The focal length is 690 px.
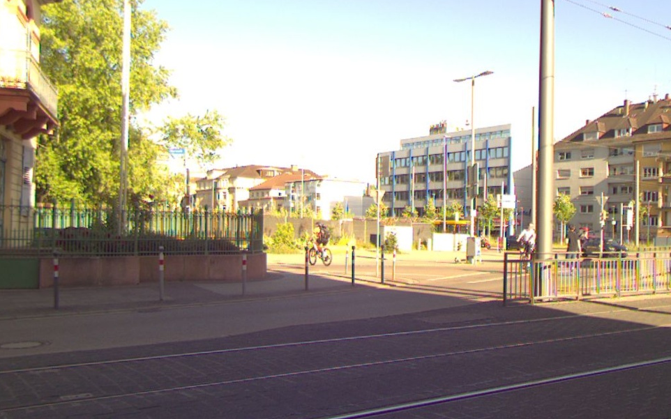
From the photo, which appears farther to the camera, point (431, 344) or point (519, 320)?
point (519, 320)

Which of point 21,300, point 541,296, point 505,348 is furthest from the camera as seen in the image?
point 541,296

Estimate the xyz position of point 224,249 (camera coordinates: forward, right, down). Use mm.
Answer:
(18939, -3046, 1057)

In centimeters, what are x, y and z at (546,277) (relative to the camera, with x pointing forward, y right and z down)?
(1340, 414, 128)

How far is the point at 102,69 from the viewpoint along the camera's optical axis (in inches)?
2042

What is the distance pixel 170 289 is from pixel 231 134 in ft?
159

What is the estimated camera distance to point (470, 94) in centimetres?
3374

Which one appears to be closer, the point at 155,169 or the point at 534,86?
the point at 534,86

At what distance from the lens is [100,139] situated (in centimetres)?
5577

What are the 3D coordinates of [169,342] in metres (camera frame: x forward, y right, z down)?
(7.99, -1.93, 1.50)

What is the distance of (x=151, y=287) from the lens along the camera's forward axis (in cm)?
1465

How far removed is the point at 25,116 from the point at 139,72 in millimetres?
33459

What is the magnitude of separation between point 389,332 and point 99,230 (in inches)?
375

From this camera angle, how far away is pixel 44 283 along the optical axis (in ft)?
49.3

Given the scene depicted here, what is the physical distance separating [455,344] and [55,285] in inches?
387

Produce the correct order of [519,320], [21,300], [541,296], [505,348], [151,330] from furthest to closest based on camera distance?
[541,296]
[21,300]
[519,320]
[151,330]
[505,348]

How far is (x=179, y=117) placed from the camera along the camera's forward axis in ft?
196

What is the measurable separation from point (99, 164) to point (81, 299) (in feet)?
147

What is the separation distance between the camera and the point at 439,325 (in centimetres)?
968

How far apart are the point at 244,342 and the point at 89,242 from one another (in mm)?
9426

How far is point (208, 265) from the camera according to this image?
57.3ft

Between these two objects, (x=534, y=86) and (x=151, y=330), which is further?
(x=534, y=86)

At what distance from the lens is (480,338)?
8.58 m
